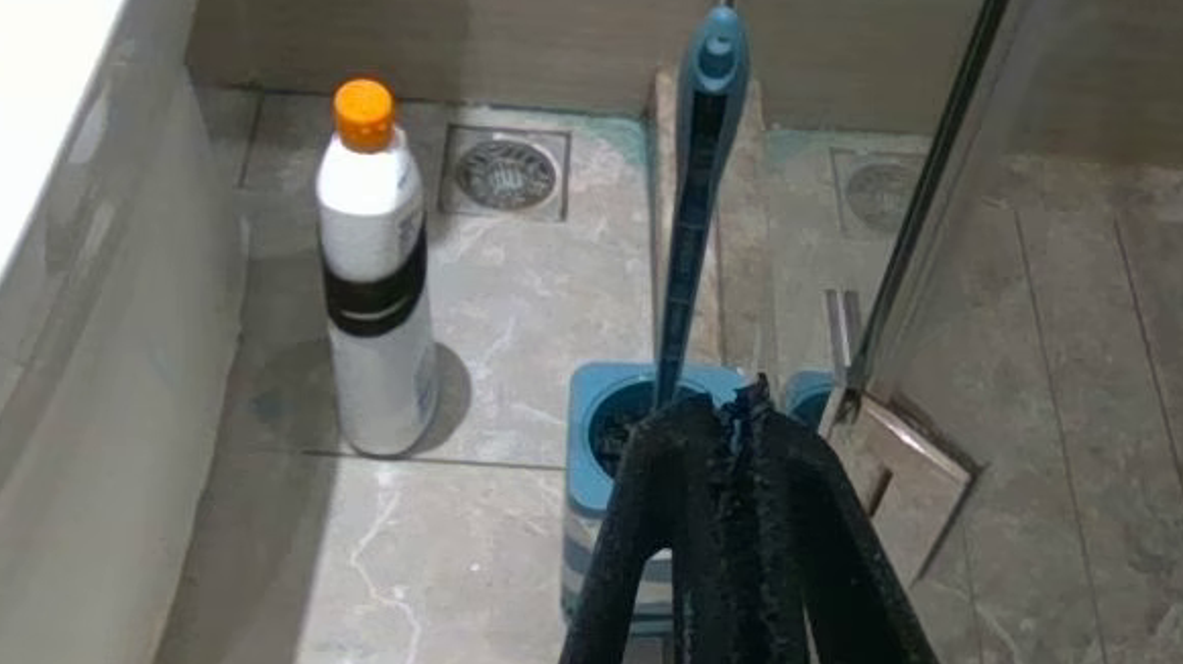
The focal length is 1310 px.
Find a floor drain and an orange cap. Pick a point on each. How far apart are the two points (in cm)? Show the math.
Floor drain: at (503, 172), depth ~ 96.5 cm
Orange cap: at (377, 100), depth ~ 66.0 cm
Offset across the image ~ 5.8 cm
Depth offset = 96.5 - 66.0 = 30.5 cm
Straight-line distance = sqrt(offset across the image**2 + depth offset**2) = sqrt(5.8**2 + 30.5**2) = 31.0 cm
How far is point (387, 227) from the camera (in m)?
0.687
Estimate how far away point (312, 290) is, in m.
0.918
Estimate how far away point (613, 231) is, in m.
0.941
